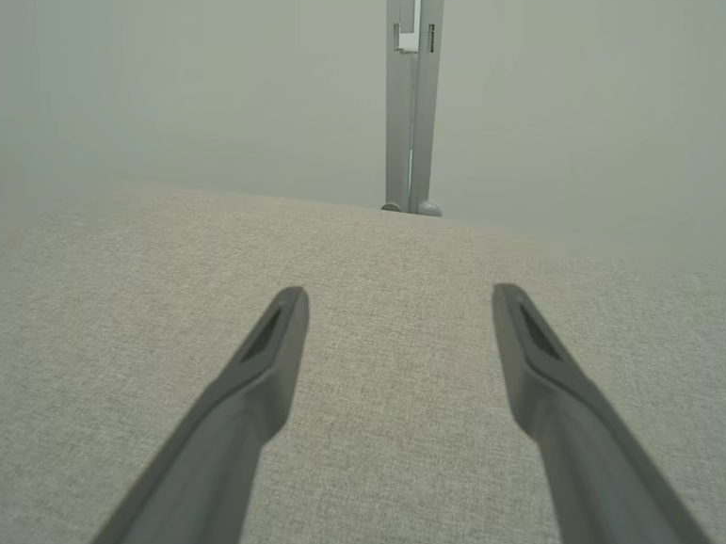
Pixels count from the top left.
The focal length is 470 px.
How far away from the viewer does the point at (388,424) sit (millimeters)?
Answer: 229
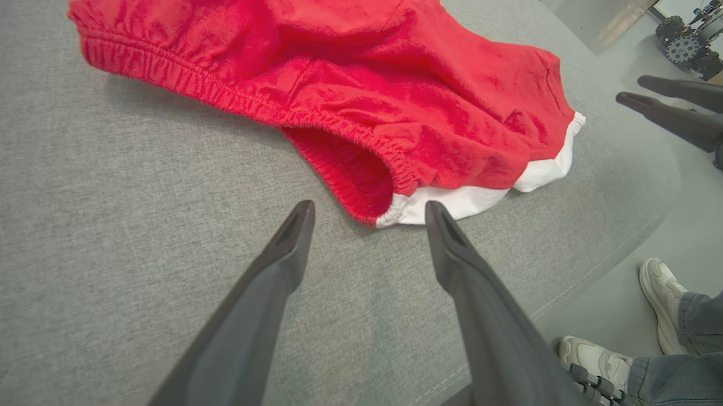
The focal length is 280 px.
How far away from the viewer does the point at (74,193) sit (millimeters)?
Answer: 121
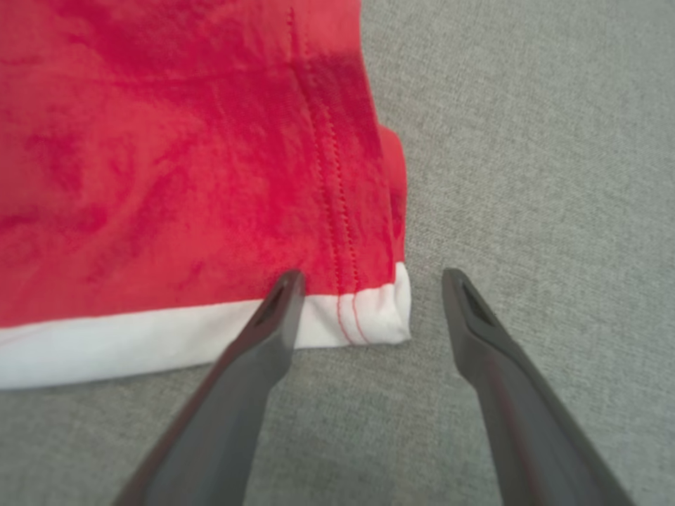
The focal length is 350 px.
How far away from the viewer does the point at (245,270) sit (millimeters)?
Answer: 102
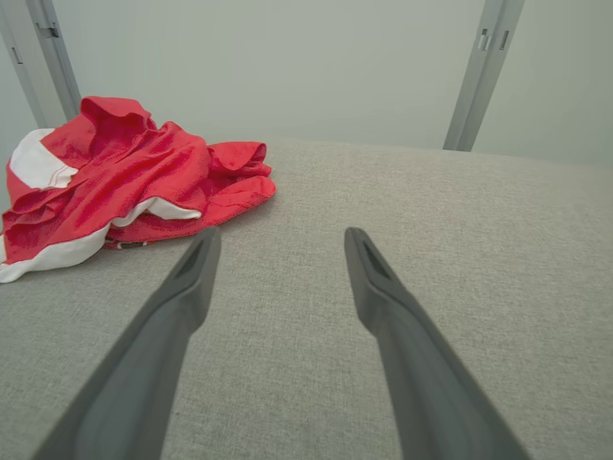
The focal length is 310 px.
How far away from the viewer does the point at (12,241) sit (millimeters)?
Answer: 244
